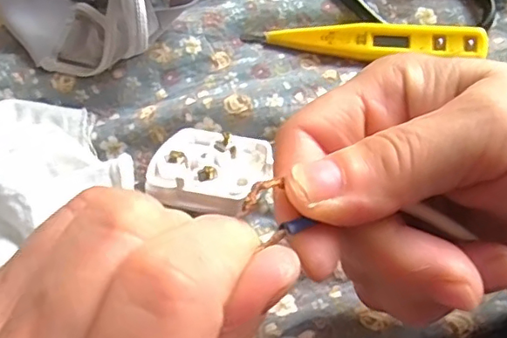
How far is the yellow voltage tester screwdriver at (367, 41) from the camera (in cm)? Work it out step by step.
Edges: (249, 41), (489, 41)
Physical size across the line of sight ≈ 12.4 cm
Apparent size = 489 − 249 = 240 px
Focal length ≈ 550 px
Depth = focal length × physical size ÷ apparent size = 550 × 12.4 ÷ 240 = 28.4 cm
